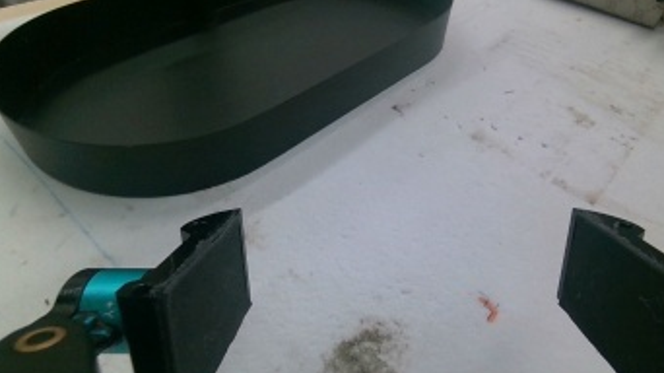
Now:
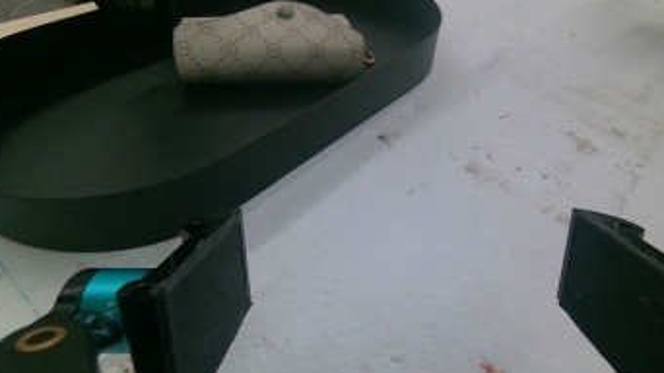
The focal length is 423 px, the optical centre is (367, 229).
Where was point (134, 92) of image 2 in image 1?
[168, 62]
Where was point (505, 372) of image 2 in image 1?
[500, 306]
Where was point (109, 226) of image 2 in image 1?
[156, 173]
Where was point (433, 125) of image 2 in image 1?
[443, 98]
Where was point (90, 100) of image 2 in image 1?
[128, 68]
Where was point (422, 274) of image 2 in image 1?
[429, 224]
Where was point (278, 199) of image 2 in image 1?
[301, 158]
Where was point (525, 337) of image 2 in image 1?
[519, 277]
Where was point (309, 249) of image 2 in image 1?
[329, 200]
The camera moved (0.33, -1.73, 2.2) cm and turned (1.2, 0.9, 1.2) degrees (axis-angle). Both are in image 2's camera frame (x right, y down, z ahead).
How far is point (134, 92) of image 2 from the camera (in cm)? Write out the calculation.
Same point in image 1: (168, 62)
Lens distortion: small
Corrected for the turn = (168, 62) rotated by (-1.2, -0.9, -1.2) degrees = (158, 75)
Shift in x = 158 - 134 = 24 px
Pixels from centre = 158 - 367 = -209 px
Depth = (focal length * move right - pixels from centre * move ahead) / shift = (423 * 0.33 - (-209) * 2.2) / 24 = (139.59 - (-459.8)) / 24 = 599.39 / 24 = 25.0 cm
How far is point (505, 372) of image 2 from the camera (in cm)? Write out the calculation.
Same point in image 1: (500, 306)
Lens distortion: small
Corrected for the turn = (500, 306) rotated by (-1.2, -0.9, -1.2) degrees = (495, 312)
Shift in y = 312 - 372 = -60 px
Pixels from centre = 312 - 229 = 83 px
Depth = (focal length * move down - pixels from centre * move ahead) / shift = (423 * (-1.73) - 83 * 2.2) / (-60) = (-731.79 - 182.6) / (-60) = -914.39 / (-60) = 15.2 cm
